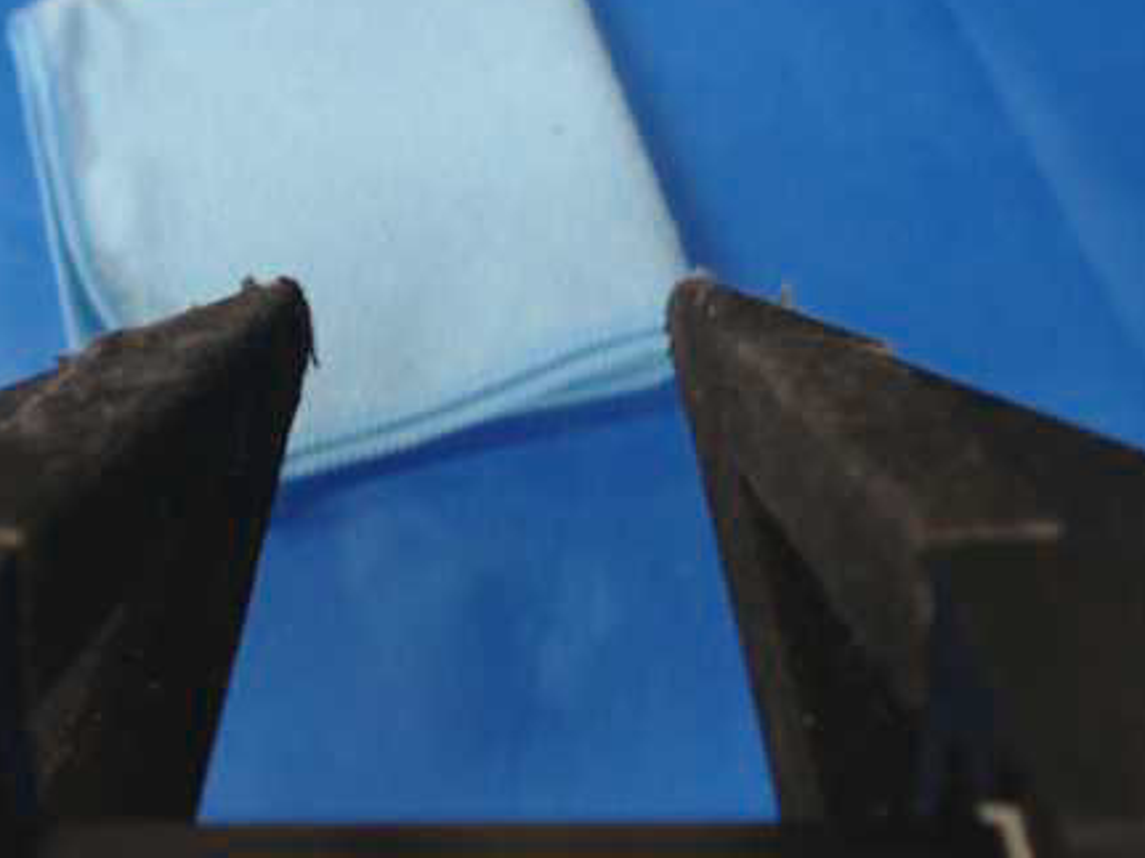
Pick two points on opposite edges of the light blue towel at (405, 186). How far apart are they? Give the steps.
True size ≈ 14.4 cm
Edges: (58, 255), (639, 141)
Size in pixels = √((639 - 58)² + (255 - 141)²) = 592 px
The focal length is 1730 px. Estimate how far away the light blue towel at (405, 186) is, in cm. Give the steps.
Distance from the camera = focal length × true size / size in pixels = 1730 × 14.4 / 592 = 42.1 cm
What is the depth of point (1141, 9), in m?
0.46
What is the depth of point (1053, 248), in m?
0.42
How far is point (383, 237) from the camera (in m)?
0.41
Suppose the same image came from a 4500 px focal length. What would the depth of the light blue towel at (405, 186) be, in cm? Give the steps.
Distance from the camera = focal length × true size / size in pixels = 4500 × 14.4 / 592 = 109.5 cm
